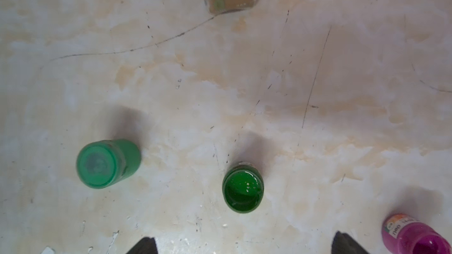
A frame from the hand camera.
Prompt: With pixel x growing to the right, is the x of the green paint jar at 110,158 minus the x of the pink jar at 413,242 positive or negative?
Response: negative

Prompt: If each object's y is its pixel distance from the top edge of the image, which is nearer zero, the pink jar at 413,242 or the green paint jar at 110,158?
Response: the green paint jar

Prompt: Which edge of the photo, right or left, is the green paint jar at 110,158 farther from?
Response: right

